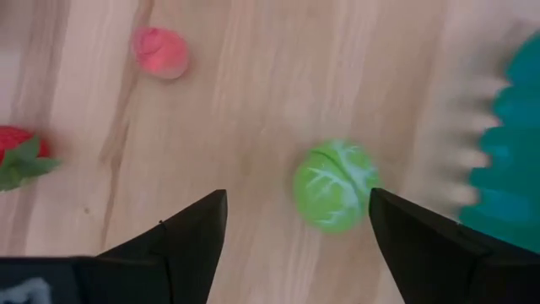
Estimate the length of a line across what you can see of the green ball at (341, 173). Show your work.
Real size ≈ 5.1 cm
Edge pixels: (312, 224), (358, 145)
Size in pixels = √((358 - 312)² + (224 - 145)²) = 91 px
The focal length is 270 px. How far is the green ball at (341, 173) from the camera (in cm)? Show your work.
Distance = focal length · real size / size in pixels = 270 · 5.1 / 91 = 15.1 cm
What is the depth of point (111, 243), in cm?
17.6
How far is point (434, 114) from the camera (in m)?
0.186
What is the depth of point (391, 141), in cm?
18.5
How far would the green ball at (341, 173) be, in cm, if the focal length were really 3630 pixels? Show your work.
Distance = focal length · real size / size in pixels = 3630 · 5.1 / 91 = 203.4 cm
